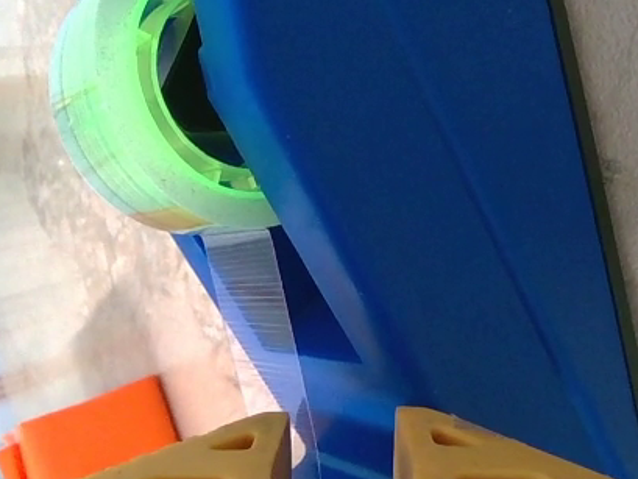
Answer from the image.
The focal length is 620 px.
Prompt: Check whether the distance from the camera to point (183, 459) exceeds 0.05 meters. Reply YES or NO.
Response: YES

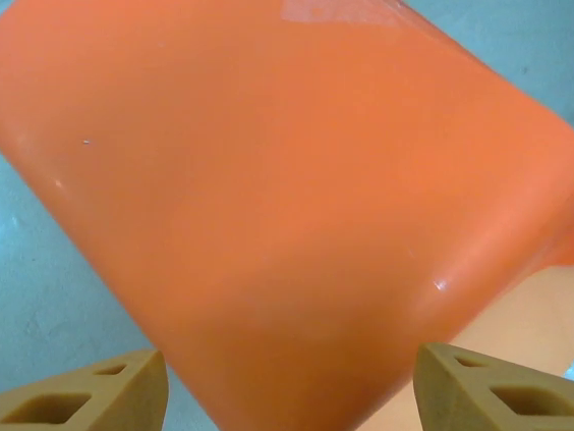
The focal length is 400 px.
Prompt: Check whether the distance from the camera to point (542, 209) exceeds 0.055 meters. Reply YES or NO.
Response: YES

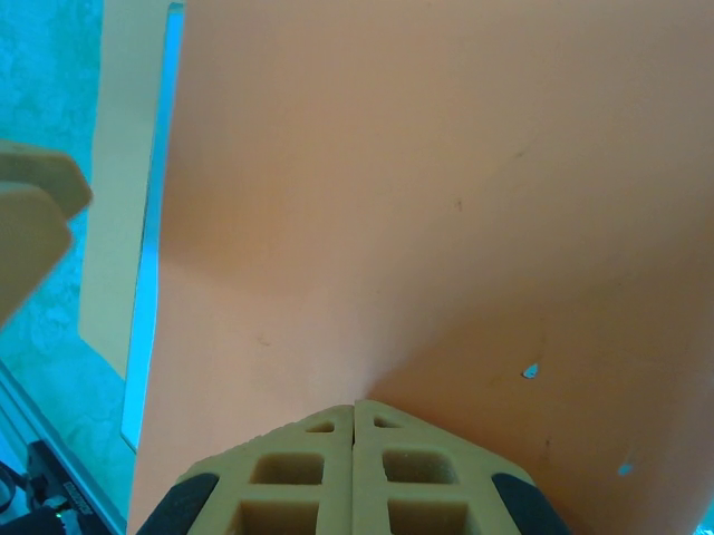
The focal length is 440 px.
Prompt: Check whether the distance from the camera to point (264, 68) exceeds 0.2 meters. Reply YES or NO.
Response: NO

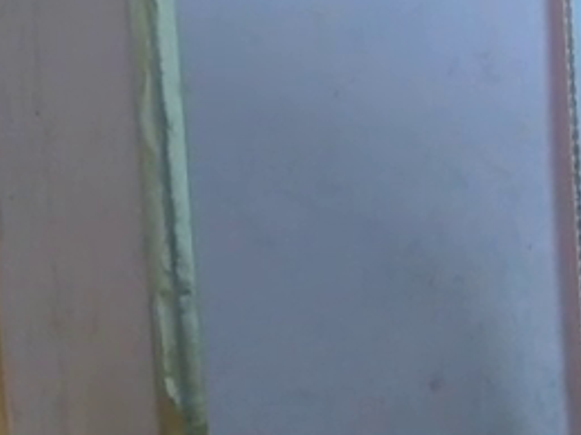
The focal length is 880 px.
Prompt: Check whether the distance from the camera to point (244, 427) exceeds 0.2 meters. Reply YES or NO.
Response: NO

